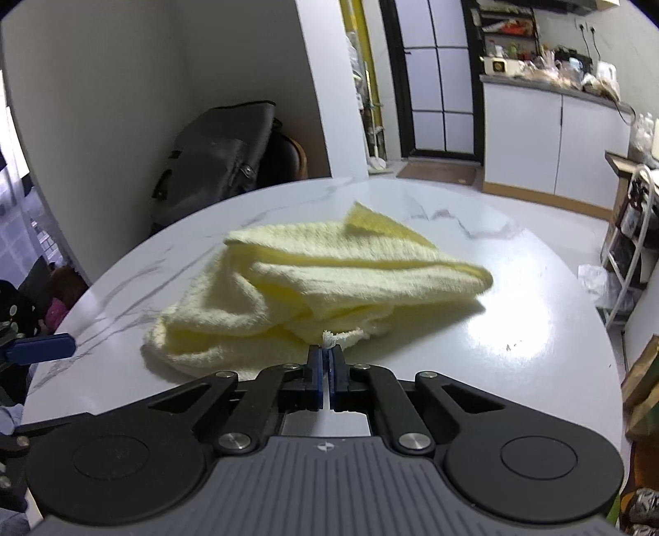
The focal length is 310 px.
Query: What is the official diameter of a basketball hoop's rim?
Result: 18 inches (about 46 cm)
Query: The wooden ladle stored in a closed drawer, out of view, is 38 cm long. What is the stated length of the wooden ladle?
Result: 38 cm
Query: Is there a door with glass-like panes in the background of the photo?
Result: Yes, a dark-framed door with pale panes stands in the background.
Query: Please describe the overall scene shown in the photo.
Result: A crumpled, pale yellow cloth lies on a round white table with grey marbling, and a black gripper is in the foreground. Behind the table are a dark bag, a dark-framed door and white cabinets with assorted items on top. A white rack stands to the right.
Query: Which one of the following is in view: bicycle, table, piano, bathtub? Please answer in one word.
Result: Table
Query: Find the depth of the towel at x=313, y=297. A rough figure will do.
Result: 0.18 metres
